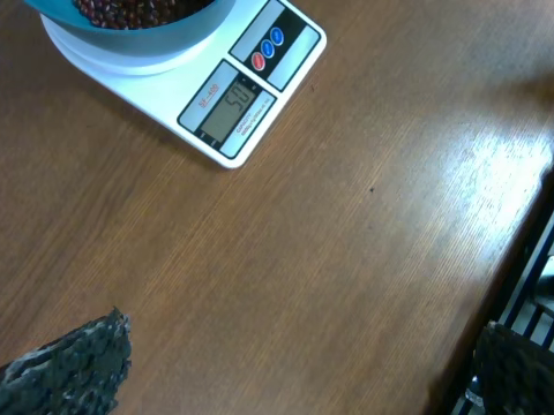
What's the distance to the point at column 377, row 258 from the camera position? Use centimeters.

32.8 cm

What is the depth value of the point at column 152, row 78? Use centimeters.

31.0 cm

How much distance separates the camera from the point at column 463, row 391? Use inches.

11.7 in

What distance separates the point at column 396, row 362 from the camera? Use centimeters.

31.8 cm

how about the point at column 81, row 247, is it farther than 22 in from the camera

No

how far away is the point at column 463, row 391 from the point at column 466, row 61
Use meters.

0.308 m

